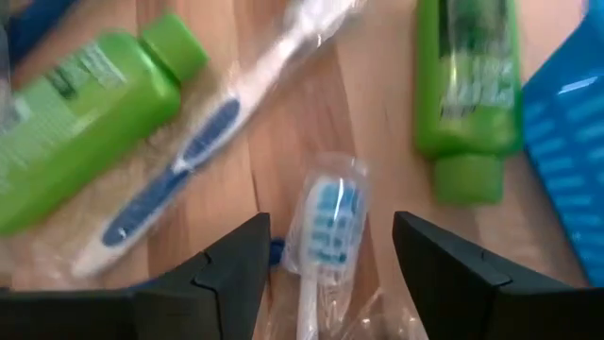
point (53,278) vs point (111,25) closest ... point (53,278)
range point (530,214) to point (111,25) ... 0.20 m
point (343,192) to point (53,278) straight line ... 0.11 m
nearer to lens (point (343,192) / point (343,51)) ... point (343,192)
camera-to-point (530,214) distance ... 0.12 m
